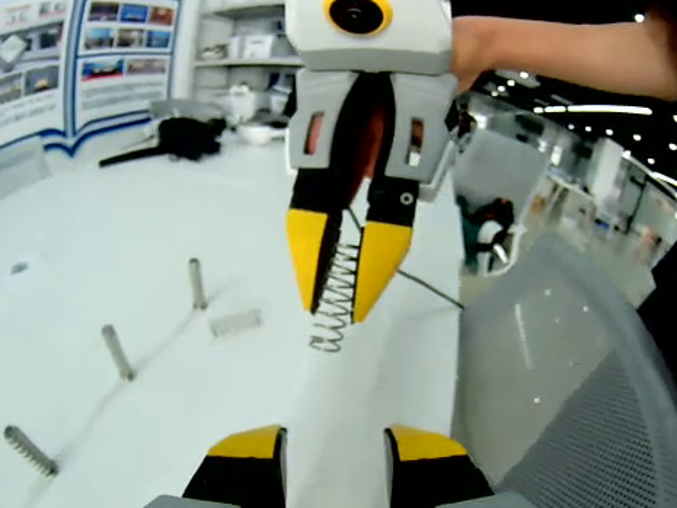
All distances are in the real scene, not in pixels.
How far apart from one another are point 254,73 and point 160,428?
3.552 meters

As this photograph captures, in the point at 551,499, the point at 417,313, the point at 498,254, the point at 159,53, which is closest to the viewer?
the point at 551,499

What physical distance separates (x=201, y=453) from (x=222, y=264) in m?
0.254

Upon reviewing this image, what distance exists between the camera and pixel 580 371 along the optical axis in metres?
0.192

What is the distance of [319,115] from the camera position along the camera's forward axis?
0.150 meters

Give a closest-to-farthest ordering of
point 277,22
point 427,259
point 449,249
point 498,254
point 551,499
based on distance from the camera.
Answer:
point 551,499 → point 427,259 → point 449,249 → point 498,254 → point 277,22

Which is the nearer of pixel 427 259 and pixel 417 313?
pixel 417 313

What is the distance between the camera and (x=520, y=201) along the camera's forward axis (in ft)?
3.563

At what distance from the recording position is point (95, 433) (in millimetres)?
151

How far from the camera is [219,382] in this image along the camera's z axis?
229 mm

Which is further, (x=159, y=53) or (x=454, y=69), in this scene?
(x=159, y=53)

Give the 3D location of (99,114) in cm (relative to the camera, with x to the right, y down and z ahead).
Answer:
(-169.1, -106.7, 156.3)

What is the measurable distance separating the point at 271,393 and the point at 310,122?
203 mm

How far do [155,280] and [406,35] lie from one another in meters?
0.356

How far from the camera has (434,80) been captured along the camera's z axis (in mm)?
134

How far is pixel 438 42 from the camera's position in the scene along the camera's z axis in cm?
10.9

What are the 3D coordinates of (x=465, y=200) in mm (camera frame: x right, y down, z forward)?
(535, -236, 1222)

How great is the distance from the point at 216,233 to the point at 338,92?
363 mm

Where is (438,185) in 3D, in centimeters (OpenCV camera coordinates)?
(4.7, -3.2, 13.7)

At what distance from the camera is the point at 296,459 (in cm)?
18.3

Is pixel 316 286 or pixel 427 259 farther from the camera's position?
pixel 427 259

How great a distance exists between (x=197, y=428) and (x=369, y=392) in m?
0.147

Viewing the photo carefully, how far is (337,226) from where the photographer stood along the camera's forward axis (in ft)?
0.491
